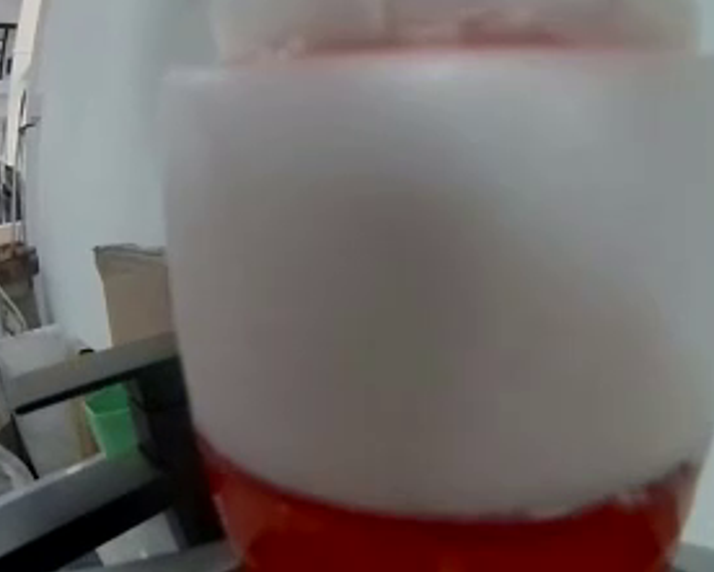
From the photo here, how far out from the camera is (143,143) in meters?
0.468

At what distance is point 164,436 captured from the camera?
180 mm

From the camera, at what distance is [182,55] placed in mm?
387

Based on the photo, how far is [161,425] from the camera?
180mm

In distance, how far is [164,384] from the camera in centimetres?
18.2

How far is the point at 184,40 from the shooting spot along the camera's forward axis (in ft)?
1.269

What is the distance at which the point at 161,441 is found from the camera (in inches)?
7.08

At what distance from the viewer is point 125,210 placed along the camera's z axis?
517 millimetres

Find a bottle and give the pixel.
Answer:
(459, 337)
